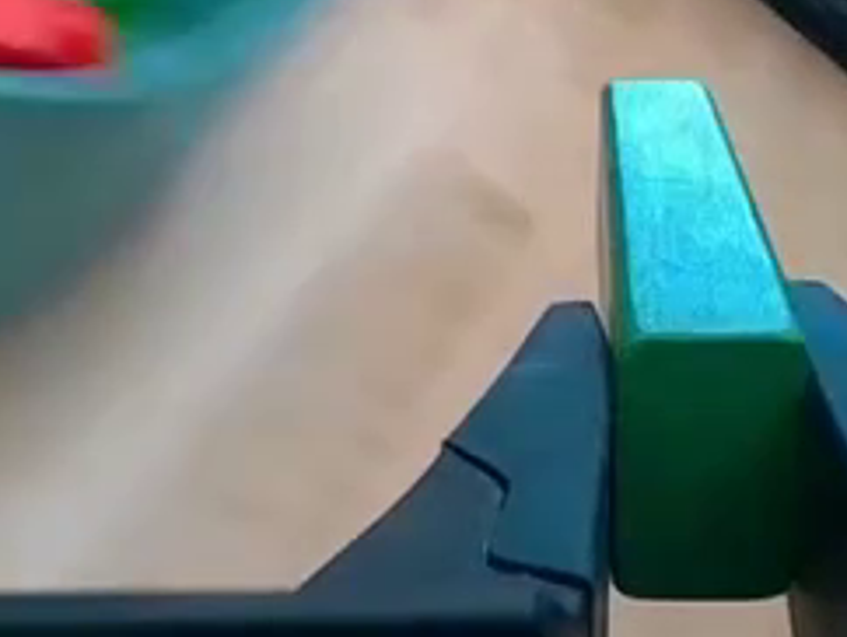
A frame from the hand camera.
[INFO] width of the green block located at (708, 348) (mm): 13
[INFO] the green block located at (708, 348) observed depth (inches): 3
